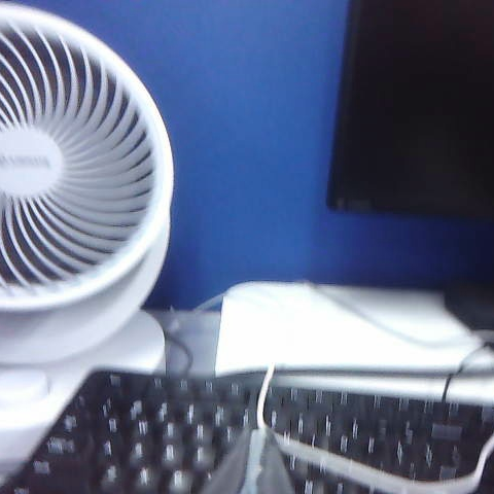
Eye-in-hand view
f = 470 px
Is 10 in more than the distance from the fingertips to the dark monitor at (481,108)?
No
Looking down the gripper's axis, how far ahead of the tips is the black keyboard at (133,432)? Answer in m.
0.145 m
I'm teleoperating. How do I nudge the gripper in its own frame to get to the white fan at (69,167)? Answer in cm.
15.7 cm left / 3.0 cm down / 24.9 cm forward
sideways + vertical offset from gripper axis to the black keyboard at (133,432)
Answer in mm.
103 mm left / 175 mm down
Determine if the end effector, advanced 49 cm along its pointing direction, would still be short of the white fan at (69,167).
No
